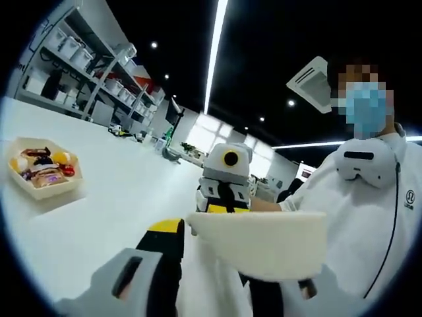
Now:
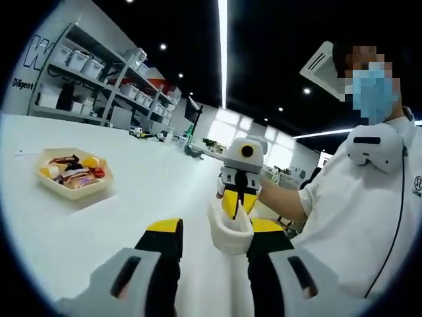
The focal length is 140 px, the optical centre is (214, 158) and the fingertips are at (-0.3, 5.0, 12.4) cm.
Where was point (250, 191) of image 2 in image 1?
[240, 205]
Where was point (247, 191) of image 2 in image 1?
[236, 204]
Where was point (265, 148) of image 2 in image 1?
[250, 156]
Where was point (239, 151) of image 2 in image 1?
[221, 158]
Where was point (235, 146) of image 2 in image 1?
[217, 153]
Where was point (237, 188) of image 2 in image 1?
[223, 202]
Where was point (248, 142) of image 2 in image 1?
[232, 148]
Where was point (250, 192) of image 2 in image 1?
[240, 206]
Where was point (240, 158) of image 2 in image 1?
[222, 166]
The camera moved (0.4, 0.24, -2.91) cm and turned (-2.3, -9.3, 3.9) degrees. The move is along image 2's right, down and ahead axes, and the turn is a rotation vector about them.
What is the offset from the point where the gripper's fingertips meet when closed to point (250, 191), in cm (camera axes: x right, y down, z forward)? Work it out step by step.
Match in image 1: (240, 205)
Lens distortion: too large to triangulate
Depth ≈ 21.3 cm
Right of the camera ≈ 5.9 cm
Down from the camera ≈ 5.4 cm
From the fingertips = (right, down, depth) - fingertips = (5.9, 5.4, 21.3) - (-0.3, 5.0, 12.4) = (6.2, 0.4, 8.9) cm
Would the fingertips close on that exact spot? no
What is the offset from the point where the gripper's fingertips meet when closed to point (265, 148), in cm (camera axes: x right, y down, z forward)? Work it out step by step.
Match in image 1: (250, 156)
Lens distortion: too large to triangulate
Depth ≈ 28.8 cm
Right of the camera ≈ 11.1 cm
Down from the camera ≈ -2.2 cm
From the fingertips = (right, down, depth) - fingertips = (11.1, -2.2, 28.8) - (-0.3, 5.0, 12.4) = (11.4, -7.2, 16.4) cm
Would the fingertips close on that exact spot? no
